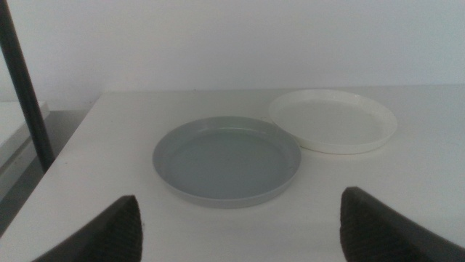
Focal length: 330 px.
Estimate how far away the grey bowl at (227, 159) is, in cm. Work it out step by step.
Actual size ~ 18.7 cm
Opposite edges: (153, 162), (299, 162)
Apparent size = 299 - 153 = 146 px
Distance from the camera = focal length * actual size / apparent size = 330 * 18.7 / 146 = 42.3 cm
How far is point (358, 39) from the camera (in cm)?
60.6
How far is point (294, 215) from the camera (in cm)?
35.3
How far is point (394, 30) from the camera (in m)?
0.600
